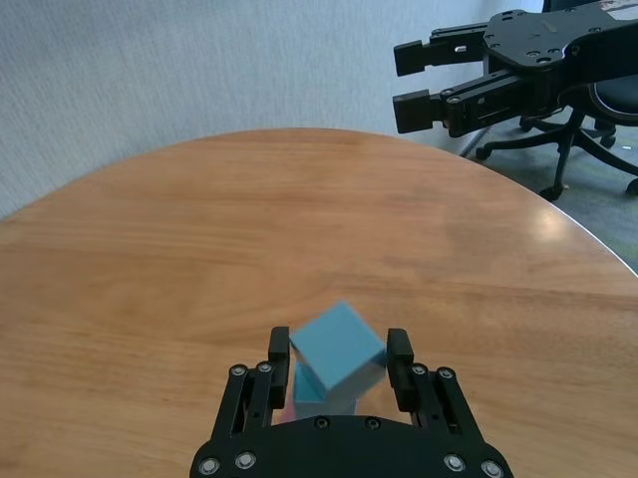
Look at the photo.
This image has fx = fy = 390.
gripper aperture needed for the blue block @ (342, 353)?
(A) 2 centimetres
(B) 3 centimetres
B
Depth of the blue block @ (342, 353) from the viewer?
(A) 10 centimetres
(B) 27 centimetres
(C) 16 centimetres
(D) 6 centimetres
C
